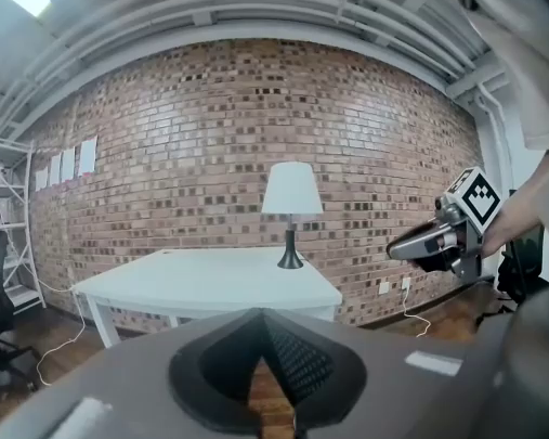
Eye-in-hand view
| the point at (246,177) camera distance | 94 centimeters |
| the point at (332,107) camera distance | 100 centimeters |
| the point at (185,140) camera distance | 88 centimeters |
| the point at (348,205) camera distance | 103 centimeters |
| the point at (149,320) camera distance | 87 centimeters |
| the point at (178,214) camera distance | 89 centimeters |
